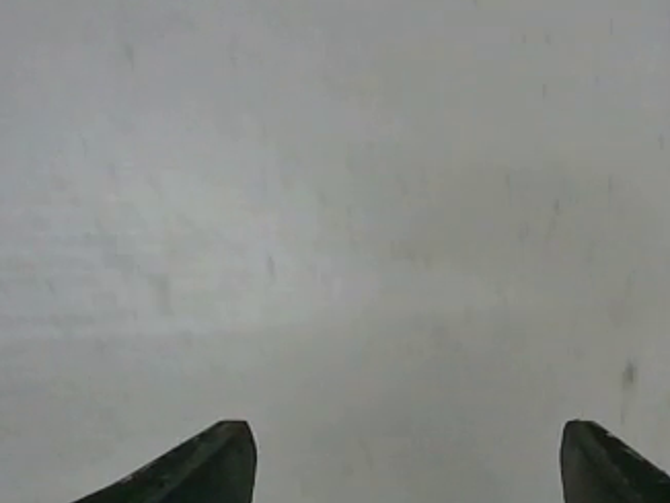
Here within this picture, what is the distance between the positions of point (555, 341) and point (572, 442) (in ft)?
0.576

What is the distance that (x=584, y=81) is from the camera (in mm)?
332

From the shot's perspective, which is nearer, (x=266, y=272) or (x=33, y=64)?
(x=33, y=64)

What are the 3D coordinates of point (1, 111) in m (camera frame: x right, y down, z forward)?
(-0.083, -0.034, 0.216)

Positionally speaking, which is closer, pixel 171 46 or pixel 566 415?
pixel 171 46

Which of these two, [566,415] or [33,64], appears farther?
[566,415]

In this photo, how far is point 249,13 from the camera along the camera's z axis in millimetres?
257

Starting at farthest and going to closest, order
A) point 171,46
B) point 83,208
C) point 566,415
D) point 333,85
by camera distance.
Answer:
1. point 566,415
2. point 333,85
3. point 171,46
4. point 83,208

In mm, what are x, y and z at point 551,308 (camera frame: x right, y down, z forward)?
(83, 22, 300)

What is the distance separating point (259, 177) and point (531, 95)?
0.125 m

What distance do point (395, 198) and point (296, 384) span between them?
0.073 m

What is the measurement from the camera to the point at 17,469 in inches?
7.86

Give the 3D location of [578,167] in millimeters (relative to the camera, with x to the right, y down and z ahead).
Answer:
(99, -34, 321)

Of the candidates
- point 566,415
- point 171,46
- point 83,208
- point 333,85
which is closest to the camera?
point 83,208

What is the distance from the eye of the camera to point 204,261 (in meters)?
0.234

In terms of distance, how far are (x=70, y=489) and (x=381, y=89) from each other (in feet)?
0.521

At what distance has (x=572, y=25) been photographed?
1.096 feet

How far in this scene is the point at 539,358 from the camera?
0.292m

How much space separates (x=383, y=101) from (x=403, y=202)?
0.113 feet

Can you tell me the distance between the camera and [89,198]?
8.75 inches

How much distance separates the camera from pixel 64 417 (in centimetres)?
20.7

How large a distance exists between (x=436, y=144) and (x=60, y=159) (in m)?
0.126

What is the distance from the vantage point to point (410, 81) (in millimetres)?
285
